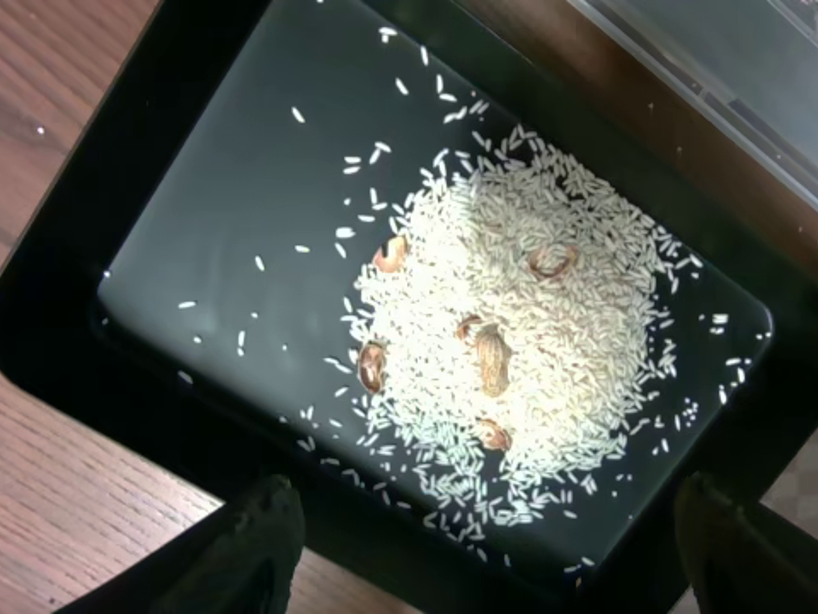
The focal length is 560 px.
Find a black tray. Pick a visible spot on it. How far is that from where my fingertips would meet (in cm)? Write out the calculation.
Where the fingertips would meet: at (479, 504), depth ≈ 9.5 cm
Black tray: at (92, 382), depth ≈ 20.3 cm
Ahead = object depth − fingertip depth = 20.3 − 9.5 = 10.8 cm
Right of the fingertips ≈ -14.4 cm
Down from the fingertips ≈ -0.6 cm
Total distance = √(ahead² + right² + down²) = √(10.8² + (-14.4)² + (-0.6)²) = 18.0 cm
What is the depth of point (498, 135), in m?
0.218
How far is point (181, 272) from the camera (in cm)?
21.8
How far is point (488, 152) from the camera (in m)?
0.219
